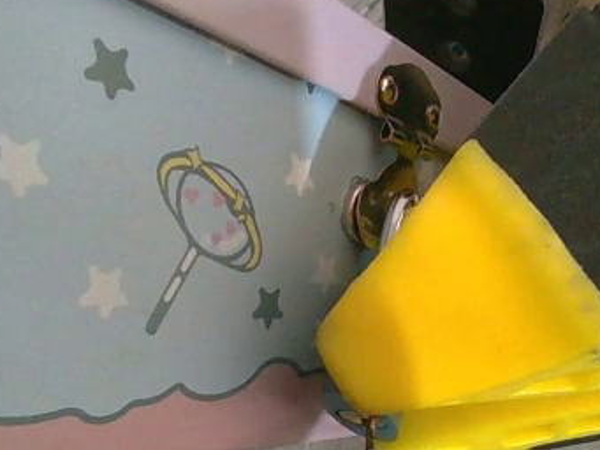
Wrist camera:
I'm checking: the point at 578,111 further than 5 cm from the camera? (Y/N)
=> Y
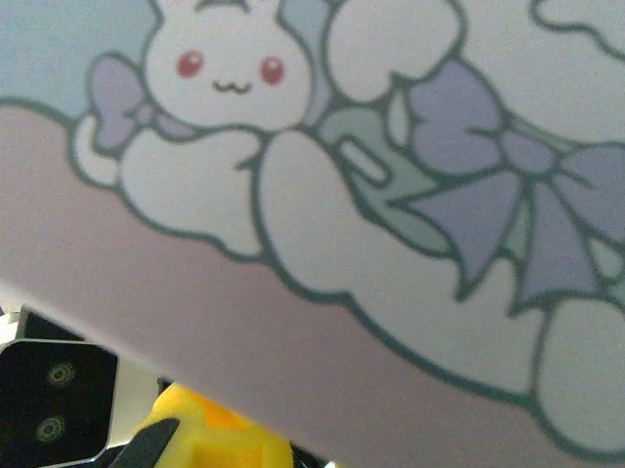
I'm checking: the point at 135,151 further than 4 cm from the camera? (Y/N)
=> Y
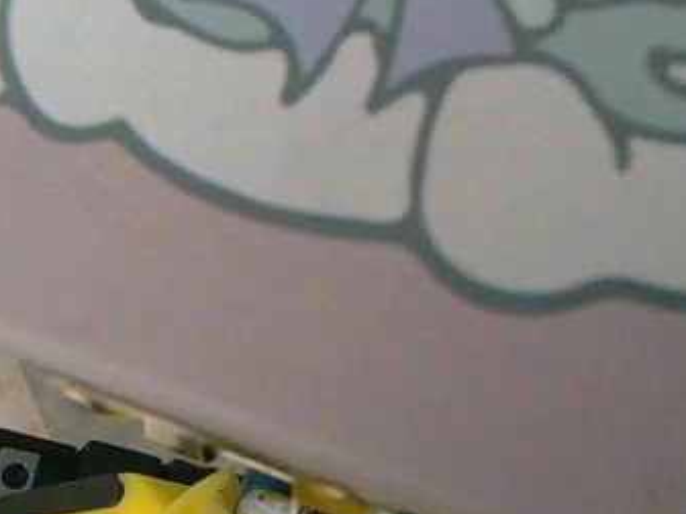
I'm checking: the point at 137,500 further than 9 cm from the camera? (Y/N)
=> Y
